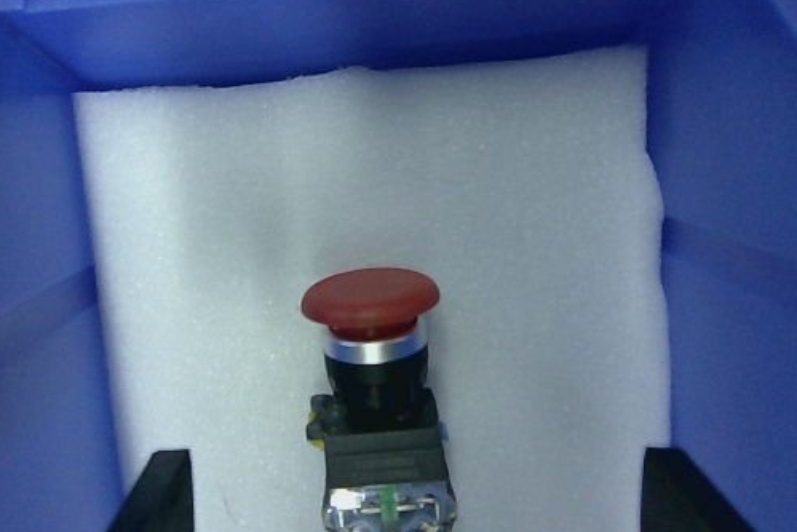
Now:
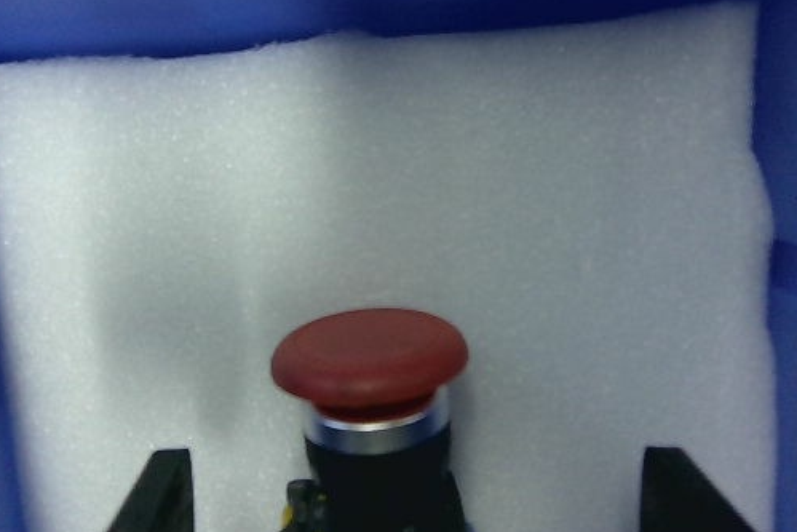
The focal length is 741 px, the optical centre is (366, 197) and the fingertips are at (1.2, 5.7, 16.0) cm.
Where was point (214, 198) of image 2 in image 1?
[258, 188]
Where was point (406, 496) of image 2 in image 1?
[397, 394]
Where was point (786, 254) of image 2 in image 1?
[672, 228]
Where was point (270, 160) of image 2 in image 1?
[298, 160]
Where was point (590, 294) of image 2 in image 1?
[531, 258]
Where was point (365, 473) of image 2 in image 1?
[367, 377]
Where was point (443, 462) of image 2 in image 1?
[423, 373]
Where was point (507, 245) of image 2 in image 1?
[470, 221]
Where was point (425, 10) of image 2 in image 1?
[410, 52]
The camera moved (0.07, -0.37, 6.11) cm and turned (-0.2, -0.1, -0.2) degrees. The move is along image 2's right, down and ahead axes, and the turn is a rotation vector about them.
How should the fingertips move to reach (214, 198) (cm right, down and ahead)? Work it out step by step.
In image 1: (258, 188)
Lens distortion: small
With the camera's turn undone = (258, 188) rotated by (0.2, 0.1, 0.2) degrees = (259, 185)
Parallax in x = 259 − 214 = 45 px
Pixels from centre = 259 − 366 = -107 px
Depth = (focal length × move right − pixels from centre × move ahead) ÷ parallax = (741 × 0.07 − (-107) × 6.11) ÷ 45 = (51.87 − (-653.77)) ÷ 45 = 705.64 ÷ 45 = 15.7 cm
Right of the camera = (x − centre x) × depth ÷ focal length = (214 − 366) × 15.7 ÷ 741 = -3.2 cm
Down from the camera = (y − centre y) × depth ÷ focal length = (198 − 197) × 15.7 ÷ 741 = 0.0 cm
Offset = (right, down, depth) − fingertips = (-3.2, 0.0, 15.7) − (1.2, 5.7, 16.0) = (-4.4, -5.7, -0.3) cm
If I closed now, would that point be between the fingertips? no
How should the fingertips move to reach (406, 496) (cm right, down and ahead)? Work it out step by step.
In image 1: (397, 394)
Lens distortion: small
With the camera's turn undone = (397, 394) rotated by (0.2, 0.1, 0.2) degrees = (398, 391)
Parallax in y = 391 − 496 = -105 px
Pixels from centre = 391 − 197 = 194 px
Depth = (focal length × move down − pixels from centre × move ahead) ÷ parallax = (741 × (-0.37) − 194 × 6.11) ÷ (-105) = (-274.17 − 1185.34) ÷ (-105) = -1459.51 ÷ (-105) = 13.9 cm
Right of the camera = (x − centre x) × depth ÷ focal length = (406 − 366) × 13.9 ÷ 741 = 0.8 cm
Down from the camera = (y − centre y) × depth ÷ focal length = (496 − 197) × 13.9 ÷ 741 = 5.6 cm
Offset = (right, down, depth) − fingertips = (0.8, 5.6, 13.9) − (1.2, 5.7, 16.0) = (-0.4, -0.1, -2.1) cm
If I closed now, would that point be between the fingertips? yes
